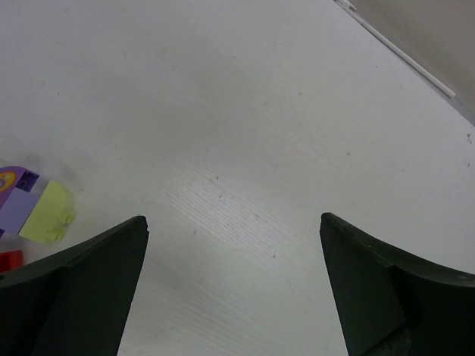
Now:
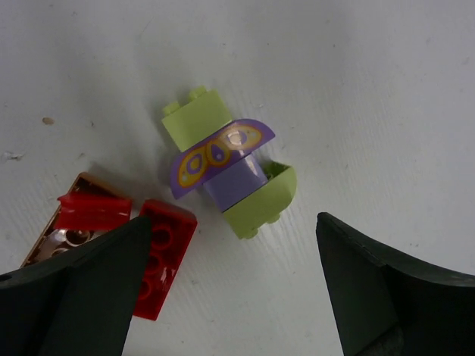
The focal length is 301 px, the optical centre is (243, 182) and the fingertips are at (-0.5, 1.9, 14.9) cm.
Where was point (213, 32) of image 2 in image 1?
out of view
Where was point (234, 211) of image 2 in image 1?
[28, 228]
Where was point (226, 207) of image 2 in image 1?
[19, 228]
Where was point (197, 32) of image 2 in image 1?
out of view
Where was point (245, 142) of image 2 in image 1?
[4, 185]
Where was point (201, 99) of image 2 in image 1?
out of view
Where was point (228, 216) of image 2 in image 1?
[26, 234]
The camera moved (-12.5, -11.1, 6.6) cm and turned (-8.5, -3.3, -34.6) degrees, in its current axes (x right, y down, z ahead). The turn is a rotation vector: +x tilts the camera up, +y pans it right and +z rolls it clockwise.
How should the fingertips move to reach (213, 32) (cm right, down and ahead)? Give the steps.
In image 1: out of view, so can't triangulate
Depth ≈ 17.4 cm
Right of the camera = (x - centre x) × depth / focal length = (213 - 243) × 17.4 / 301 = -1.7 cm
Down from the camera = (y - centre y) × depth / focal length = (32 - 182) × 17.4 / 301 = -8.7 cm
From the fingertips = (right, down, depth) - fingertips = (-1.7, -8.7, 17.4) - (-0.5, 1.9, 14.9) = (-1.2, -10.6, 2.5) cm
If I closed now, would that point be between the fingertips? no
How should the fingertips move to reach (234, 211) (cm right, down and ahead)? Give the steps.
In image 1: (28, 228)
Lens distortion: small
Without the rotation = (28, 228) rotated by (8.5, 3.3, 34.6) degrees = (73, 62)
Disparity in x = 73 - 234 = -161 px
Pixels from centre = 73 - 243 = -170 px
Depth = (focal length × move right - pixels from centre × move ahead) / disparity = (301 × (-12.5) - (-170) × 6.6) / (-161) = (-3762.5 - (-1122)) / (-161) = -2640.5 / (-161) = 16.4 cm
Right of the camera = (x - centre x) × depth / focal length = (234 - 243) × 16.4 / 301 = -0.5 cm
Down from the camera = (y - centre y) × depth / focal length = (211 - 182) × 16.4 / 301 = 1.6 cm
From the fingertips = (right, down, depth) - fingertips = (-0.5, 1.6, 16.4) - (-0.5, 1.9, 14.9) = (0.0, -0.3, 1.5) cm
If I closed now, would that point be between the fingertips? maybe
